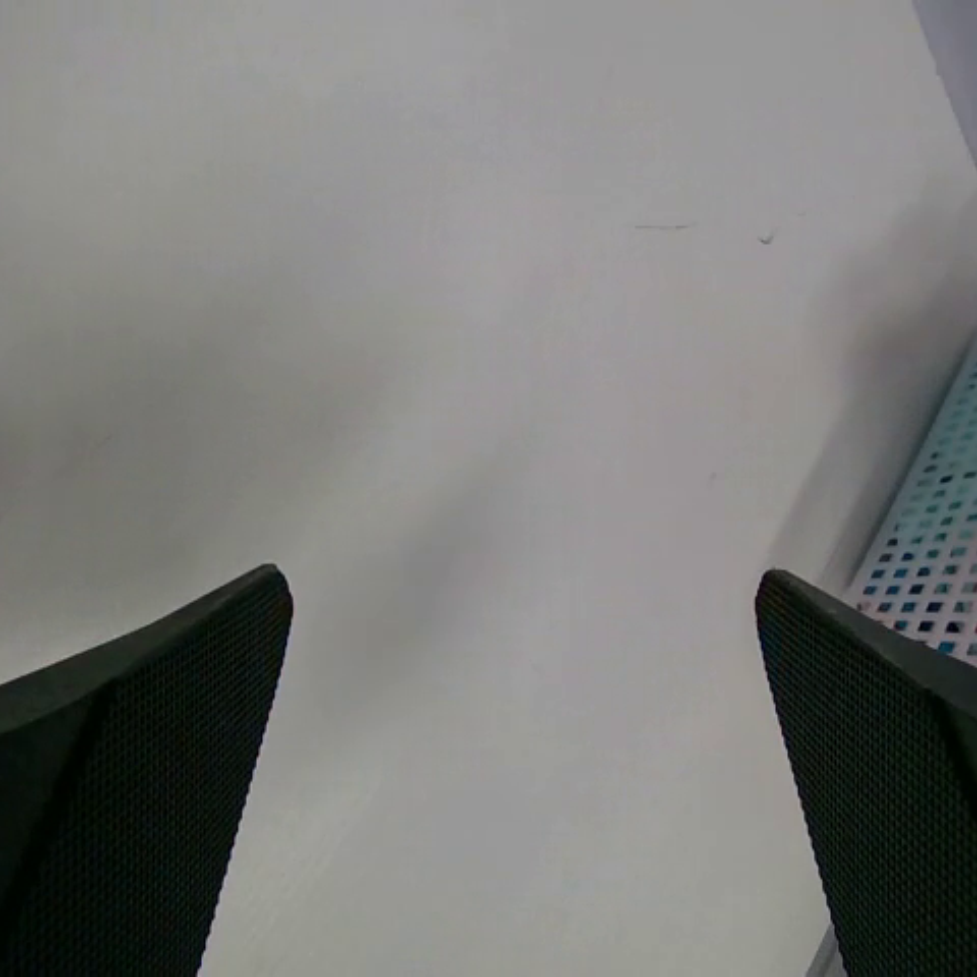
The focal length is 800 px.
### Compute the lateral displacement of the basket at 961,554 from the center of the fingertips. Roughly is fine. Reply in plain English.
Approximately 201 millimeters to the right.

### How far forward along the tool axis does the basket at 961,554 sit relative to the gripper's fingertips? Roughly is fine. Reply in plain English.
Around 131 millimeters forward.

